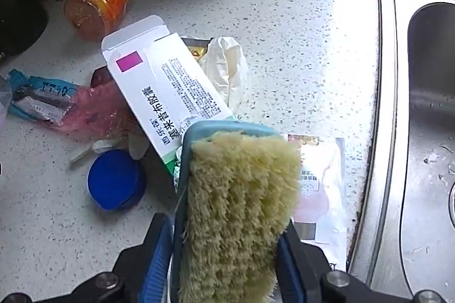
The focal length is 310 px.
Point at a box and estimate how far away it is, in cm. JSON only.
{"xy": [163, 93], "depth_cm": 20.1}
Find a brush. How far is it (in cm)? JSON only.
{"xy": [236, 231], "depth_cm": 8.8}
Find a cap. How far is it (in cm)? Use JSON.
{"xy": [116, 179], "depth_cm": 21.6}
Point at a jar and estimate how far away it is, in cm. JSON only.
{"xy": [96, 3], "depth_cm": 26.8}
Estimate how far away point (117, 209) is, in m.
0.211
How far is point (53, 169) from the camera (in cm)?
25.3
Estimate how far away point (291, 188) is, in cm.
8.9
